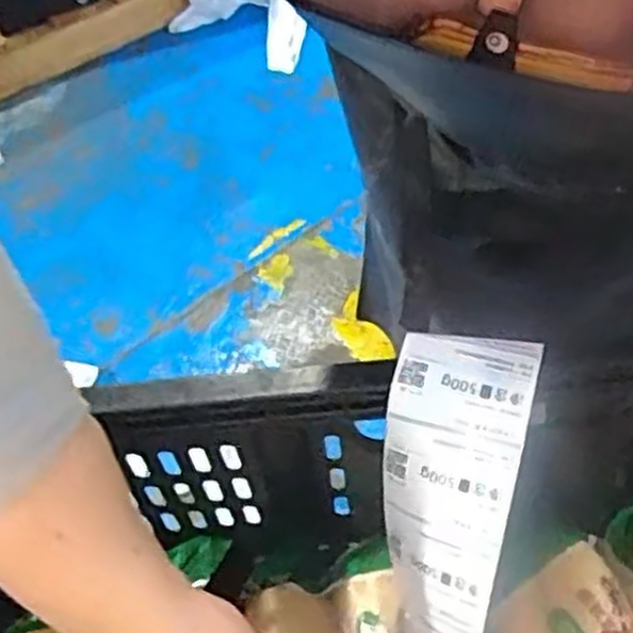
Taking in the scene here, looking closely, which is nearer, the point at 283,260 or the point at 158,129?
the point at 283,260

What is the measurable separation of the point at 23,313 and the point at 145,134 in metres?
1.467

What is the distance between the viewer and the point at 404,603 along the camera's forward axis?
17.62 inches

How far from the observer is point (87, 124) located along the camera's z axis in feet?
5.627

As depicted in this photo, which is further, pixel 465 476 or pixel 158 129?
pixel 158 129

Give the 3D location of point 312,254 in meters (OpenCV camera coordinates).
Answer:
(-0.005, -0.115, 1.563)

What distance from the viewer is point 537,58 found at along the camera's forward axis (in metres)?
0.261

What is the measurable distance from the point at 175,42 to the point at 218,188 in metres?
0.487

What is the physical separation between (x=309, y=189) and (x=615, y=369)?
1093 mm

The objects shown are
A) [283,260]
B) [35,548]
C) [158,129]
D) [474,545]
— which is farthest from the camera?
[158,129]

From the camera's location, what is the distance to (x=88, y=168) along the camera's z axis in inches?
65.01

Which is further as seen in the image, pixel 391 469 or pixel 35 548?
pixel 391 469

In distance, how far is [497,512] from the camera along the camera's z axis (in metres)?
0.358

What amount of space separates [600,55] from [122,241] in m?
1.389

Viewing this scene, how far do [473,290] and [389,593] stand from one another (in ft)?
0.889

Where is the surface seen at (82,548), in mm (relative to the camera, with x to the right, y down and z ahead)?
(-86, 86, 323)

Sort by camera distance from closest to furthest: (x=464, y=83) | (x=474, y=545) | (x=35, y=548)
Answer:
1. (x=35, y=548)
2. (x=474, y=545)
3. (x=464, y=83)

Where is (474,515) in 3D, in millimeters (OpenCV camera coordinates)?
(68, 85, 358)

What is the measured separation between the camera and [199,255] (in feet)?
5.190

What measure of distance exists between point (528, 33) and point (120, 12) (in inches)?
68.98

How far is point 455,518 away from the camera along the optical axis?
36.1 centimetres

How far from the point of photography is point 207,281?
5.074 feet

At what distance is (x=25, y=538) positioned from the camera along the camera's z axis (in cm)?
31.5
